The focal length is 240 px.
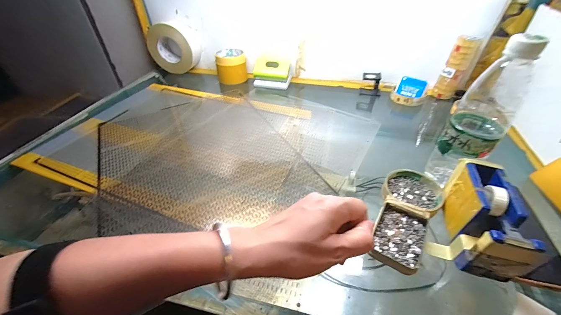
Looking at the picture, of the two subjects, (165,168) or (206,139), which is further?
(206,139)

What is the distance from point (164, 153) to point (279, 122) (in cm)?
24.8

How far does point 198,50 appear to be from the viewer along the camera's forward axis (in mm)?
743

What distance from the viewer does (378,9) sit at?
774 mm

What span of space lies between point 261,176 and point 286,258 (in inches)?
9.64

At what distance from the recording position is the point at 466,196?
1.011 feet

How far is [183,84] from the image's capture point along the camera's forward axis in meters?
0.87

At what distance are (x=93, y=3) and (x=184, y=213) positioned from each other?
2.911 ft

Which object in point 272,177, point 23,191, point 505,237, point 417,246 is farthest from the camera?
point 23,191

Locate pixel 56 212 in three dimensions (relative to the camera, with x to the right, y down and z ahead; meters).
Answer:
(-0.549, 0.136, 0.593)

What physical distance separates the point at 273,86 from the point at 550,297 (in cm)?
72.1

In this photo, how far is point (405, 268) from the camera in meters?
0.28

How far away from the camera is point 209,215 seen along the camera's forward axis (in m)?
0.36

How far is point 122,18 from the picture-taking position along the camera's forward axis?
88.4 centimetres

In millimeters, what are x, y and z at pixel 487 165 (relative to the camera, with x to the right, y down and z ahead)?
(274, 10, 321)

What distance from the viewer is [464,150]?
33.8cm

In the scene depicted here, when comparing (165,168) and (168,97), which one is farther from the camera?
(168,97)

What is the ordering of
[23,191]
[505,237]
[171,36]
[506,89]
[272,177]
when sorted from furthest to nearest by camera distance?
1. [171,36]
2. [506,89]
3. [23,191]
4. [272,177]
5. [505,237]

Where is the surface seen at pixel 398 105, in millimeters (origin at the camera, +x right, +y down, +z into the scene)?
(320, -142, 657)

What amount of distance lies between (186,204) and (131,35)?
888 millimetres

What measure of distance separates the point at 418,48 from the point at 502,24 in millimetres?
210

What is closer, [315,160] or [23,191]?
[315,160]

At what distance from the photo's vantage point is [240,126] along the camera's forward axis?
54.1cm
